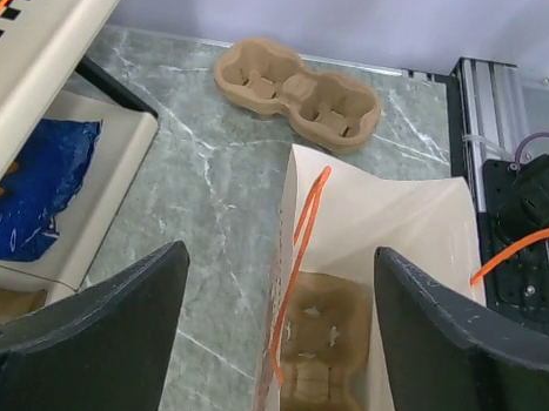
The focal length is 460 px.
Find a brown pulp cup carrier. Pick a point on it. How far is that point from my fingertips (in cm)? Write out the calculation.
Where the fingertips would meet: at (278, 256), depth: about 14.9 cm
Brown pulp cup carrier: at (334, 109), depth: about 62.0 cm
Ahead = object depth - fingertip depth = 62.0 - 14.9 = 47.1 cm
Right of the fingertips: about 5.6 cm
Down from the fingertips: about -14.1 cm
Straight-line distance = sqrt(ahead^2 + right^2 + down^2) = sqrt(47.1^2 + 5.6^2 + (-14.1)^2) = 49.5 cm
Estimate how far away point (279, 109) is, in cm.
57.6
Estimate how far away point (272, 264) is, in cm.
52.9
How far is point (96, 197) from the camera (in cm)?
51.5
